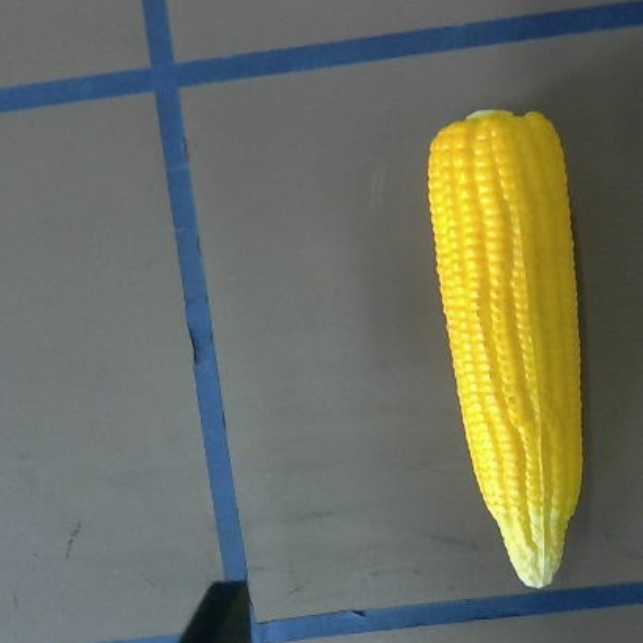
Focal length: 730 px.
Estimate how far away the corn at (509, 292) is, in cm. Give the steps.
Actual size: about 18.3 cm
Edges: (489, 112), (542, 587)
Size in pixels = sqrt((542 - 489)^2 + (587 - 112)^2) = 478 px
Distance from the camera = focal length * actual size / size in pixels = 730 * 18.3 / 478 = 27.9 cm
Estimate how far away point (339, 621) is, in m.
0.316
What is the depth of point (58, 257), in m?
0.305
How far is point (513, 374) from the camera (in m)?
0.263
